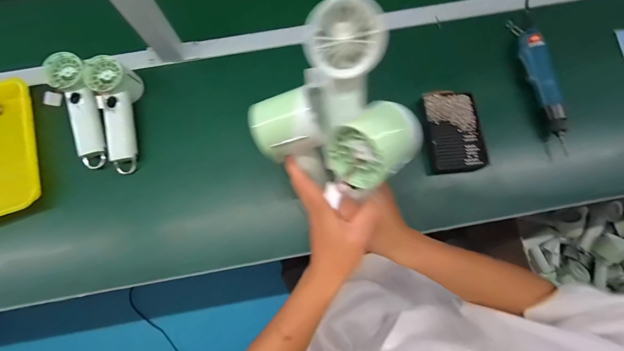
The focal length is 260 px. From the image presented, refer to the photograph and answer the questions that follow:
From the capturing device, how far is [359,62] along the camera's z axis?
24.0cm

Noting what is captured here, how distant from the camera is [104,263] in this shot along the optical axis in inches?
18.80

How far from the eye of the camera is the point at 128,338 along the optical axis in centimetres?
105.4

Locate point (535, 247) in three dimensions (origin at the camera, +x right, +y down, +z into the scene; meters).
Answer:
(0.679, 0.218, 0.796)

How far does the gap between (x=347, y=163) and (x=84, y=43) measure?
971 mm

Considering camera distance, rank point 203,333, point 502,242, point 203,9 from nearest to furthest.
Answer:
point 502,242
point 203,9
point 203,333

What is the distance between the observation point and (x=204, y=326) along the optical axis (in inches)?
40.40

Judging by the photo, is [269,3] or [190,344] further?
[190,344]

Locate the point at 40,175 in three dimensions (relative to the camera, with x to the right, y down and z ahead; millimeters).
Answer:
(-465, 0, 448)

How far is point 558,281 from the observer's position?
79.2cm

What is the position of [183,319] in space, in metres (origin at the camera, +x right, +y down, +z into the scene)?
(-0.509, 0.569, 1.037)

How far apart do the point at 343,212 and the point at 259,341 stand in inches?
8.08

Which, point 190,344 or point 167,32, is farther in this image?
point 190,344

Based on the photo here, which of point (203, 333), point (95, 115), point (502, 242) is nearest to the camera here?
point (95, 115)

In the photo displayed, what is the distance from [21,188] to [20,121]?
0.120 metres

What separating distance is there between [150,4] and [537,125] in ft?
2.276

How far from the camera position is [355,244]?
0.278 meters

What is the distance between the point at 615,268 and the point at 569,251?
103mm

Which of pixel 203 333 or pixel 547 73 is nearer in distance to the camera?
pixel 547 73

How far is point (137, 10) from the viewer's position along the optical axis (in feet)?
1.358

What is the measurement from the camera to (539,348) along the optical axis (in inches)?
10.76

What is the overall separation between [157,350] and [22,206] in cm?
89.9

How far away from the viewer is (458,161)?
445 millimetres
